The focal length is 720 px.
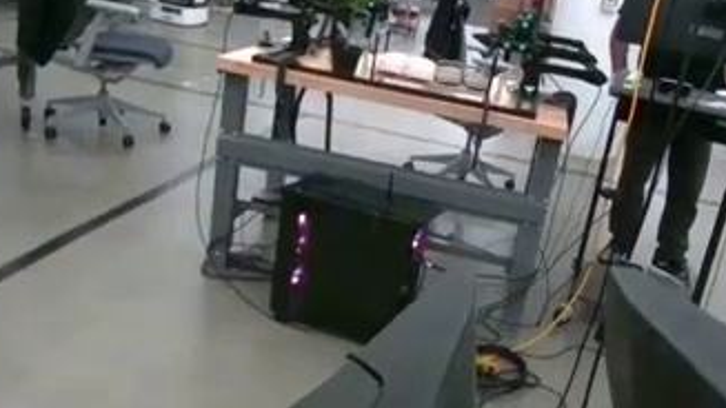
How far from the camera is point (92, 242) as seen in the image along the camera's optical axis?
290.2 centimetres

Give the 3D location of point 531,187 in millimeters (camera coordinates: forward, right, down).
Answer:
(2480, 599, -59)

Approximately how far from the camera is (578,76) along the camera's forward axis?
2628 millimetres

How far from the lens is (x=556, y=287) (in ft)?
9.09

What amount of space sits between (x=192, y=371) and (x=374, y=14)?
1.33 metres

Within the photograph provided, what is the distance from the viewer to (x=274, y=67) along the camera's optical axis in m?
2.46

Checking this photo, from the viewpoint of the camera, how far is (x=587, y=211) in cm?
285.1

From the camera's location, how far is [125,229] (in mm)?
3037

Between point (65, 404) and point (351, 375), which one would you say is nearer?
point (351, 375)

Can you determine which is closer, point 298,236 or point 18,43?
point 298,236

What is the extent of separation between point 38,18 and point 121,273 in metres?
1.62

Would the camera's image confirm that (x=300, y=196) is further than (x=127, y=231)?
No

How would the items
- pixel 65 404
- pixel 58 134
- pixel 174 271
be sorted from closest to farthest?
pixel 65 404 < pixel 174 271 < pixel 58 134

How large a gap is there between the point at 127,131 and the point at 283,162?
64.23 inches

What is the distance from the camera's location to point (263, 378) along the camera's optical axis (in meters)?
2.24

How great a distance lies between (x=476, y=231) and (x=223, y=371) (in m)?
1.03

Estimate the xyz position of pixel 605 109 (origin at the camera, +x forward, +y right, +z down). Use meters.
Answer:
(2.752, 0.968, -0.377)

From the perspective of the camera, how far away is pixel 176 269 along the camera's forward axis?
2783mm

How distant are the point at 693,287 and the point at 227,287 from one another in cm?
191.8

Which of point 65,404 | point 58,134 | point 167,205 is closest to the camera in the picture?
point 65,404

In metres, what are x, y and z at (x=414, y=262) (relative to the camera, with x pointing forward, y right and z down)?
(2.381, 0.177, 0.192)

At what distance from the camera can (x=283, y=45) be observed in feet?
9.06

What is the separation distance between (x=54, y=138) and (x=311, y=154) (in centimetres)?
193.6
